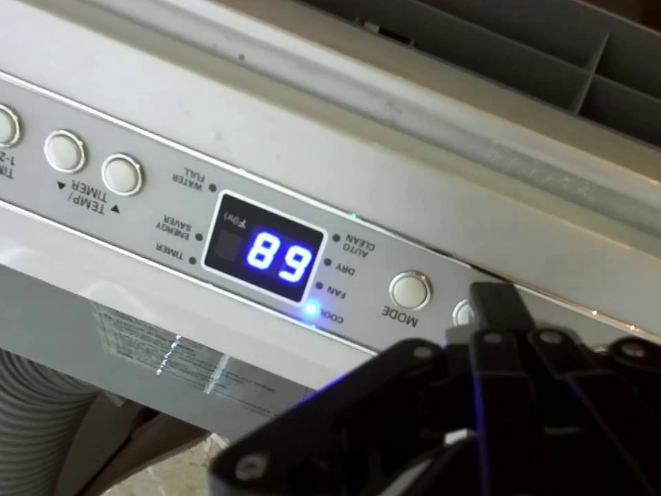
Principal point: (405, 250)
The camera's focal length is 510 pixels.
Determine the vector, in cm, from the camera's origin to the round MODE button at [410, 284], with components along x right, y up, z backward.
0.2, -1.2, -18.7
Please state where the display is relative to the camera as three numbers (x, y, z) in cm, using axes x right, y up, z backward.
-5.3, 0.3, -18.9
